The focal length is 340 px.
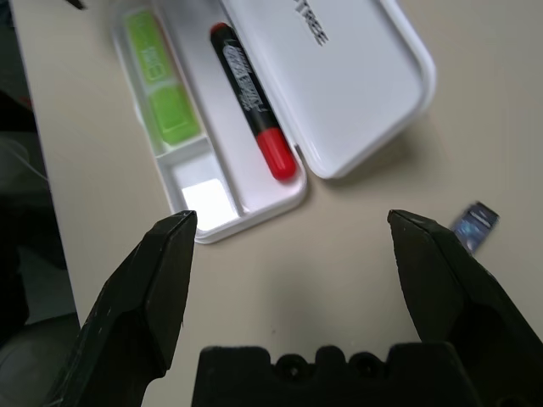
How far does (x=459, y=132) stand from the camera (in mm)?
220

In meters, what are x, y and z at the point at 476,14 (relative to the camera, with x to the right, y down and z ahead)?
(0.153, -0.137, 0.240)

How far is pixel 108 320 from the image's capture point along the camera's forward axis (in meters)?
0.071

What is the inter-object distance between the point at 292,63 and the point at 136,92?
0.114m

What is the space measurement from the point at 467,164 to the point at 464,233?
0.049 meters

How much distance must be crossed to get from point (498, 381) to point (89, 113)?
0.276 meters

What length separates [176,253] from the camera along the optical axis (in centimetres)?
9.9

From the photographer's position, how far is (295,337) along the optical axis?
0.198 m

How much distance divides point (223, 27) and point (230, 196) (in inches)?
4.88

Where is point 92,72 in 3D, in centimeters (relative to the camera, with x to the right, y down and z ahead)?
(-13.5, -10.2, 25.7)

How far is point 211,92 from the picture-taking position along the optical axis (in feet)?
0.784

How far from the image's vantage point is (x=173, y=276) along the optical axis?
9.5cm

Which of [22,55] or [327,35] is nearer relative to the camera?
[327,35]

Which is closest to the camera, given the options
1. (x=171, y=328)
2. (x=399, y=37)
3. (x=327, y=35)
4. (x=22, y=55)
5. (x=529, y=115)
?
(x=171, y=328)

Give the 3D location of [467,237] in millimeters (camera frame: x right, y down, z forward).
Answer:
(117, 20, 192)

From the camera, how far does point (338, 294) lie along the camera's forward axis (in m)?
0.202

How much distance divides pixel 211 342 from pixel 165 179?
10.8 centimetres

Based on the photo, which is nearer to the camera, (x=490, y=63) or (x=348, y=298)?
(x=348, y=298)

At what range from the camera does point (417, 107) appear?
14.8cm

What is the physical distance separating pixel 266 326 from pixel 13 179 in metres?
0.371

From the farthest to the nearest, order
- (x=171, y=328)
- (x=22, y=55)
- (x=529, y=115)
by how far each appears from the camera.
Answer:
(x=22, y=55) → (x=529, y=115) → (x=171, y=328)

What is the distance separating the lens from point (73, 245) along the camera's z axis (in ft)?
0.738

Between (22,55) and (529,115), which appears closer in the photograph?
(529,115)
